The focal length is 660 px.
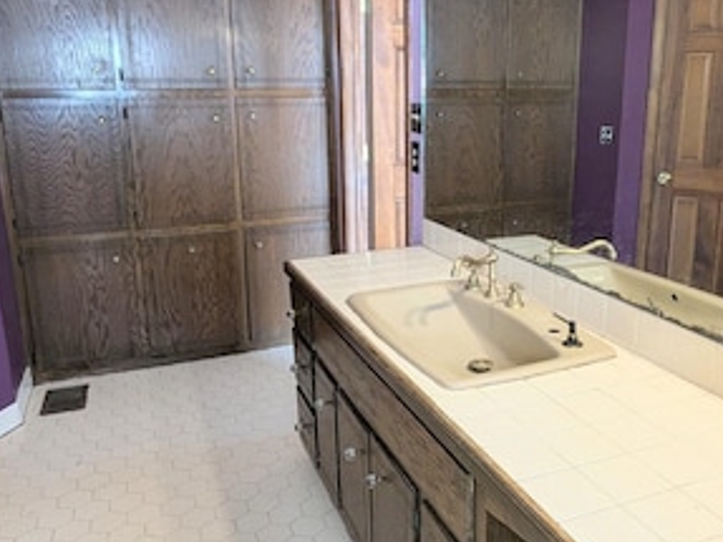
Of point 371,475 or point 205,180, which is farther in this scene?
point 205,180

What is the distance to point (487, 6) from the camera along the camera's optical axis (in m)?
2.11

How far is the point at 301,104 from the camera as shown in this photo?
11.2 ft

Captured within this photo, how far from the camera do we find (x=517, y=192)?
2.08 m

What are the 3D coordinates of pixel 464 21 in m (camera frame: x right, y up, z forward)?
(0.36, 0.86, 2.21)

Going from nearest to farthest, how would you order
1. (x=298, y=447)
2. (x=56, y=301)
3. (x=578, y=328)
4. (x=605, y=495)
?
(x=605, y=495) → (x=578, y=328) → (x=298, y=447) → (x=56, y=301)

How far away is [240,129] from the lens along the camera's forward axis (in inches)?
133

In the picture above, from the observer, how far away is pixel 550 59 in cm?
188

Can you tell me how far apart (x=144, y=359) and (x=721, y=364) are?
291cm

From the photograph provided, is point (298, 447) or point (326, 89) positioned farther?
point (326, 89)

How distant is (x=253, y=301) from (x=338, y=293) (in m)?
1.72

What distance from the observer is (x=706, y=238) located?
1344mm

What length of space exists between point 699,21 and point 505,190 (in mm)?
911

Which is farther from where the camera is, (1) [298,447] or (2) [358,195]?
(2) [358,195]

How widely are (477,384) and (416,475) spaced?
238 mm

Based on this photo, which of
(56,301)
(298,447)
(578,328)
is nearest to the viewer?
(578,328)

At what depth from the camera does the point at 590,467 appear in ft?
3.40

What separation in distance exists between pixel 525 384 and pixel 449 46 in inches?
54.9

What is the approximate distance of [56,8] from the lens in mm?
2993

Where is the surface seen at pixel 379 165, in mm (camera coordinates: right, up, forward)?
(99, 529, 3267)

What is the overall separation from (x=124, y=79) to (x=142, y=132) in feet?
0.82

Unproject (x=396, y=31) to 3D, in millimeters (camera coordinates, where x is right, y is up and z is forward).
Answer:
(185, 1190, 3229)

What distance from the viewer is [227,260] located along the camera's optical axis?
353 centimetres
